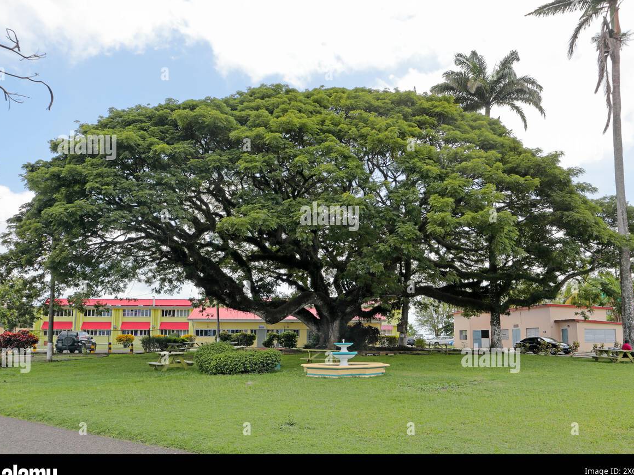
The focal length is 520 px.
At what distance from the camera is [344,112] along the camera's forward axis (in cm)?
2421

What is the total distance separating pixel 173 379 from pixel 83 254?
7254mm

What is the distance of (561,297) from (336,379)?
137 feet

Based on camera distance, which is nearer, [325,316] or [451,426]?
[451,426]

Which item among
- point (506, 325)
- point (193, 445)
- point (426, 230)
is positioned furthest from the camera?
point (506, 325)

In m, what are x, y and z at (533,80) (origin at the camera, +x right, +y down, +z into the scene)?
(13.02, -9.46, 31.35)

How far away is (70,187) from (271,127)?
781 centimetres

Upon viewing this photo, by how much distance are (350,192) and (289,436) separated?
13047 millimetres

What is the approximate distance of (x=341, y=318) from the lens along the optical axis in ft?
91.3

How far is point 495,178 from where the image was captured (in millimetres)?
20342

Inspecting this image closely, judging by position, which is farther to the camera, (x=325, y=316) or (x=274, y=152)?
(x=325, y=316)

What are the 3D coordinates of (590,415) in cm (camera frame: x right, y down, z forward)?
(510, 333, 966)

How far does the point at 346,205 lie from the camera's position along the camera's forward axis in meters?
18.5

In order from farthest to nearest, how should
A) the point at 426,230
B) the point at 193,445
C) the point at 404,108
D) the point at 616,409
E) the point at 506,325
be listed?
1. the point at 506,325
2. the point at 404,108
3. the point at 426,230
4. the point at 616,409
5. the point at 193,445

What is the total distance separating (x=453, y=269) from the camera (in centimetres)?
2650

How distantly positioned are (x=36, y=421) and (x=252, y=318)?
119ft

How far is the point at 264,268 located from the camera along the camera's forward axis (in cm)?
2935

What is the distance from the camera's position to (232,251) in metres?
25.1

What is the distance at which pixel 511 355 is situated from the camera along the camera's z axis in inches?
937

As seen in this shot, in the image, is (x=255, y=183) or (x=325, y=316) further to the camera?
(x=325, y=316)

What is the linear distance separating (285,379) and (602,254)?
17.0 m

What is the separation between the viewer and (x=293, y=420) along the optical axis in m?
9.25

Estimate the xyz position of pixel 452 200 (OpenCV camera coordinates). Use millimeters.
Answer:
(4761, -1299, 18355)
